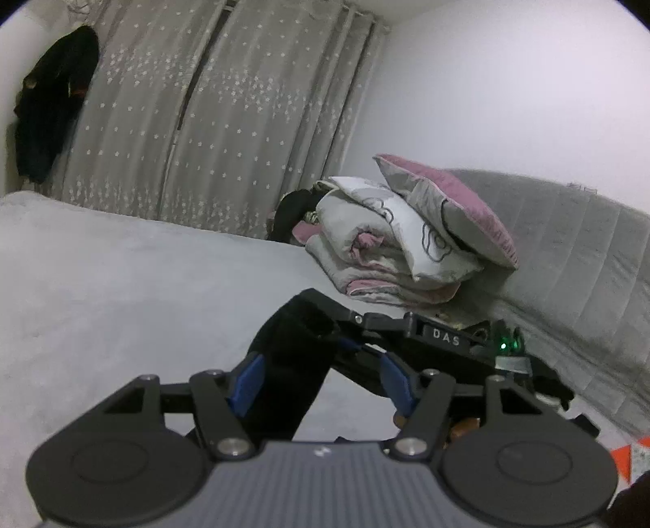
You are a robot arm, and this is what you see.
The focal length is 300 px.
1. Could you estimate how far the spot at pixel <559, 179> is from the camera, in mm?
~863 mm
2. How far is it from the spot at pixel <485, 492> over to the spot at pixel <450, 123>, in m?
~1.789 m
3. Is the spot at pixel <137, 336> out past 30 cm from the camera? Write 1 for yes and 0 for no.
1
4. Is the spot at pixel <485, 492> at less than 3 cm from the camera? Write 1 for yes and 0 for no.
0
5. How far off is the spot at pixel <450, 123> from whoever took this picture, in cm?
~140.3 cm
